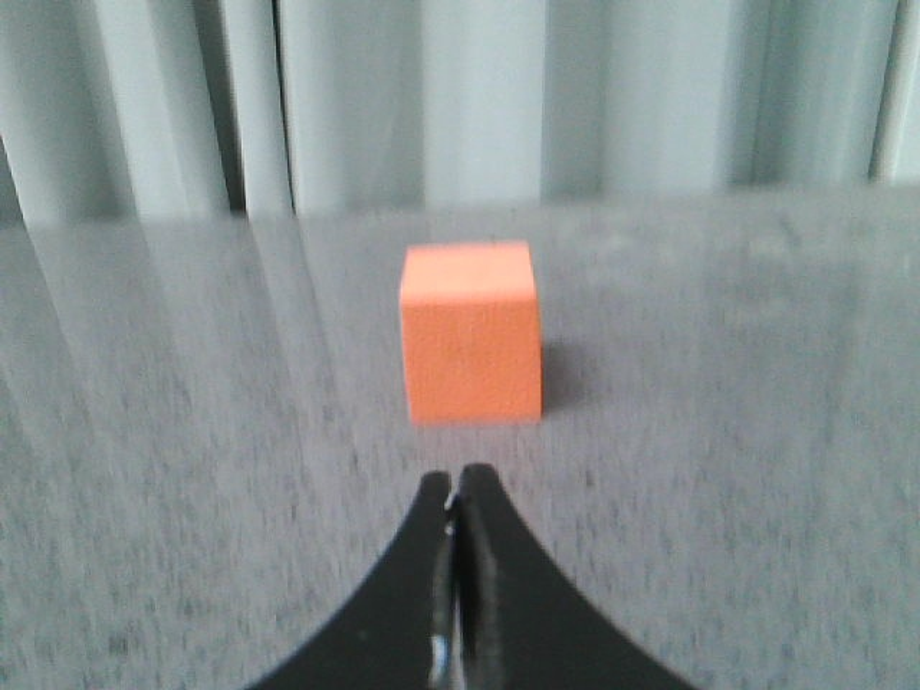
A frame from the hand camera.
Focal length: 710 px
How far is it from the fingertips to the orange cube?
About 185 millimetres.
